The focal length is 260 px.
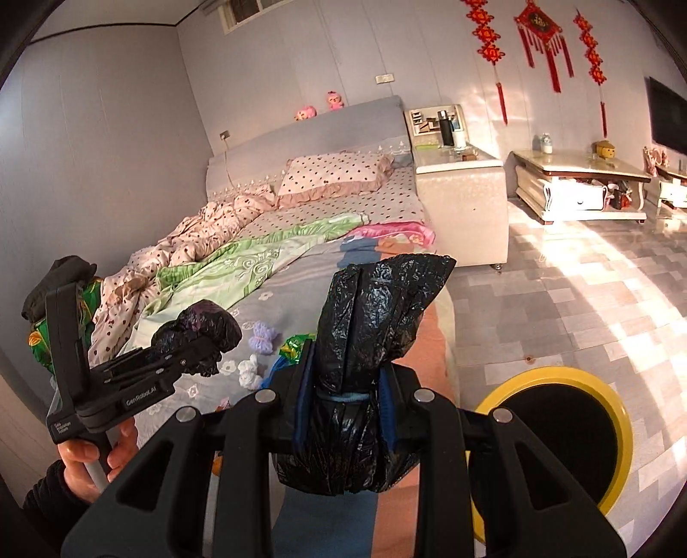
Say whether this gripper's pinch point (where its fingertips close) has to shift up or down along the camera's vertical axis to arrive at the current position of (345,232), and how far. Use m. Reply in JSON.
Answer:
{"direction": "up", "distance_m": 0.216}

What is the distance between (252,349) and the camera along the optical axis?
578mm

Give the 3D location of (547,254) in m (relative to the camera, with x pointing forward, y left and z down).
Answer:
(1.276, -1.254, -0.150)

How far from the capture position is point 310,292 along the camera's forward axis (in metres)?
0.706

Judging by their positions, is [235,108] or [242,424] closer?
[242,424]

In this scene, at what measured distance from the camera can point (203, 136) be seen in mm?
2281

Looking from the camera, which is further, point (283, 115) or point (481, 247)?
point (283, 115)

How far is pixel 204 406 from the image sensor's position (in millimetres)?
457

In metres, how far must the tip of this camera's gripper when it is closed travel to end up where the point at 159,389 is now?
0.137

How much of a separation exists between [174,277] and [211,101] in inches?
86.28

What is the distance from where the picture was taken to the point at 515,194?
2023 mm

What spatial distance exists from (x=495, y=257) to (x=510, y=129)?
1.426 meters

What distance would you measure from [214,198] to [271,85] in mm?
1263

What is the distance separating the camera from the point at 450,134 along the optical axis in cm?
155.2

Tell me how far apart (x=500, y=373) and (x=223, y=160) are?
2791 millimetres

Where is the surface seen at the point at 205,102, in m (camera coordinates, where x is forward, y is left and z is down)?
(2.094, 1.517, -1.920)

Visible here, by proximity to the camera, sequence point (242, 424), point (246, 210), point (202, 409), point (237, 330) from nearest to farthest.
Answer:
point (242, 424) < point (237, 330) < point (202, 409) < point (246, 210)

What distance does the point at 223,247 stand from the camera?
129.2 centimetres

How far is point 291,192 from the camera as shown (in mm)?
1734

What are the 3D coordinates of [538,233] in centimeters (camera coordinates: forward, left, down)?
(147.2, -136.1, -31.8)

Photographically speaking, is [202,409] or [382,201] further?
[382,201]

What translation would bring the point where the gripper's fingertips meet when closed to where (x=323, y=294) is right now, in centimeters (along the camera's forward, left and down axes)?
(55.0, 5.5, 0.4)

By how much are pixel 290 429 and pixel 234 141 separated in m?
2.951

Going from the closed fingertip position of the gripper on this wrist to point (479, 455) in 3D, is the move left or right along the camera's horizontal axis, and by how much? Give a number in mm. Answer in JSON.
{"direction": "right", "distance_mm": 41}

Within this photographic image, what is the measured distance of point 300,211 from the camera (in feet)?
5.243

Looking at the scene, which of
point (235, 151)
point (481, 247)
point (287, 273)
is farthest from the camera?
point (235, 151)

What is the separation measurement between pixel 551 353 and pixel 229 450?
3.830 ft
